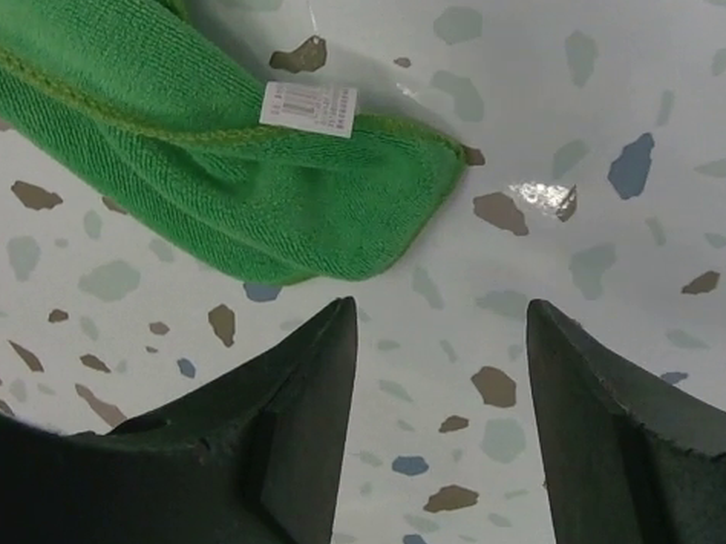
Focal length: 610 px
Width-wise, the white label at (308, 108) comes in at 1.3 centimeters.
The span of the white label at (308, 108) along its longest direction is 2.4 centimeters.
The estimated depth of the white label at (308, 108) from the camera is 16.3 centimeters.
